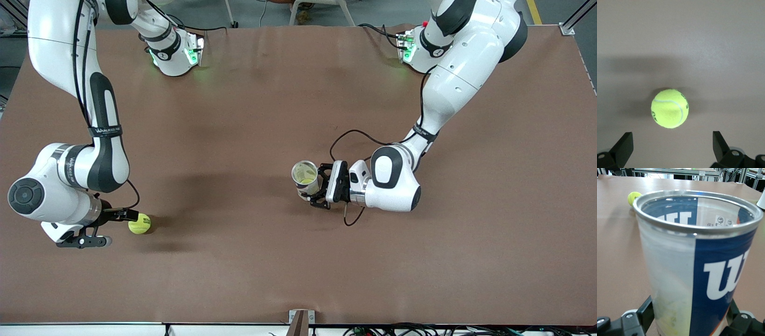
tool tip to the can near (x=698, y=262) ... 104 millimetres
